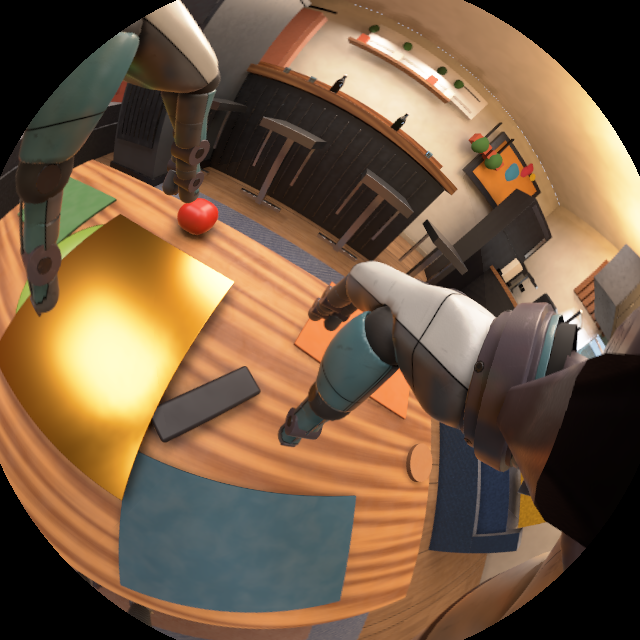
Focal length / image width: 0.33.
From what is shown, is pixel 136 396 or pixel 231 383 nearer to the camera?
pixel 136 396

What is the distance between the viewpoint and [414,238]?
3.156 m

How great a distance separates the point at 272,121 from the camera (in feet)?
2.613

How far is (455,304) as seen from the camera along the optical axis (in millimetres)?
69

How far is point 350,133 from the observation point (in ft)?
3.636

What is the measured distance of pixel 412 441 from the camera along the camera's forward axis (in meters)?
0.420

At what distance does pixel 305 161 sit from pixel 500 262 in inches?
101.28

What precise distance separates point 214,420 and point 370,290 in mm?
275

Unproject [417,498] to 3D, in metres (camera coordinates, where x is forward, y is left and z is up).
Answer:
(0.334, -0.230, -0.421)

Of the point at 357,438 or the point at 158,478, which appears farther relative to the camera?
the point at 357,438

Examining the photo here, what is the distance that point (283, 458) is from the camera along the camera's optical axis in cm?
27.2

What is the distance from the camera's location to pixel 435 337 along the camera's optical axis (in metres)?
0.070

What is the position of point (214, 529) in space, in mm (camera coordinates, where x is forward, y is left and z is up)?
(153, 139, -276)

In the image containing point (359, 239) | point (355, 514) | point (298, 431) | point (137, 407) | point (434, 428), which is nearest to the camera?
point (298, 431)

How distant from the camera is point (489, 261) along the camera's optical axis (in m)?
1.999

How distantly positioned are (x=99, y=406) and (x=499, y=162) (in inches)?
148.47

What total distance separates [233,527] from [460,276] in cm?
299.4

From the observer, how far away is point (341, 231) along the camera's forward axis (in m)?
1.750

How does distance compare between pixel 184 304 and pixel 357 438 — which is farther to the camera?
pixel 357 438

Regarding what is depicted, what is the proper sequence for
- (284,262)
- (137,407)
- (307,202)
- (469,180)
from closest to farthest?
(137,407) < (284,262) < (307,202) < (469,180)

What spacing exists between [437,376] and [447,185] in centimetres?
178.3

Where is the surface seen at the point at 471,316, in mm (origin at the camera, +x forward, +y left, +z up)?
(64, -56, 1)

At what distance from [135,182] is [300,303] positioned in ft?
2.043
